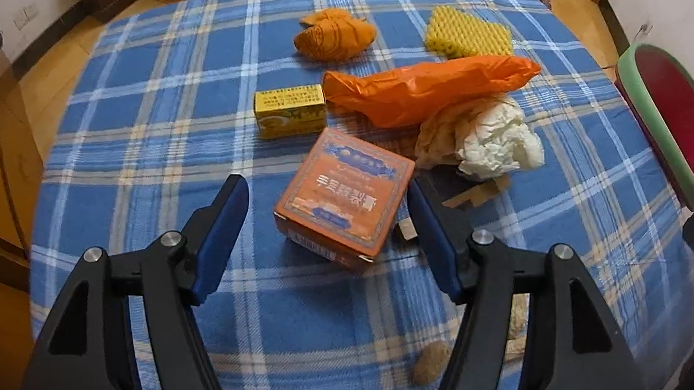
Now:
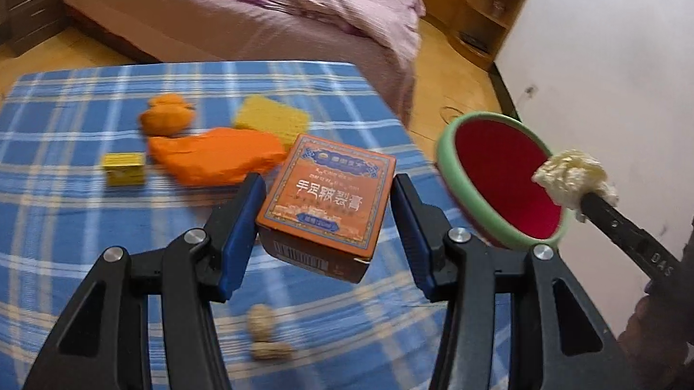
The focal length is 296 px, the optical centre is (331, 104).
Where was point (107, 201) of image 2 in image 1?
[264, 165]
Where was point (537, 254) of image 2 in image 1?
on the gripper
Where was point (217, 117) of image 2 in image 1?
[399, 34]
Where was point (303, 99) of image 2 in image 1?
[489, 14]
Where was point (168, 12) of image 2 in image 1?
out of view
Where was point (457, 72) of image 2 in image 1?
[571, 2]
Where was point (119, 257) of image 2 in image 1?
on the gripper
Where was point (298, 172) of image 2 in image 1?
moved
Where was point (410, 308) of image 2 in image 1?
[629, 267]
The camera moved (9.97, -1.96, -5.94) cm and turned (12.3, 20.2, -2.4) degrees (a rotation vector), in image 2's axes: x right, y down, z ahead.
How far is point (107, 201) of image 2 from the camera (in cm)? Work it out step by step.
In image 1: (264, 165)
Lens distortion: too large to triangulate
Depth by eye ≈ 19.4 cm
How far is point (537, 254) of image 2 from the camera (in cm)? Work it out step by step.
In image 1: it moves with the camera, so can't triangulate
Depth by eye ≈ 6.0 cm
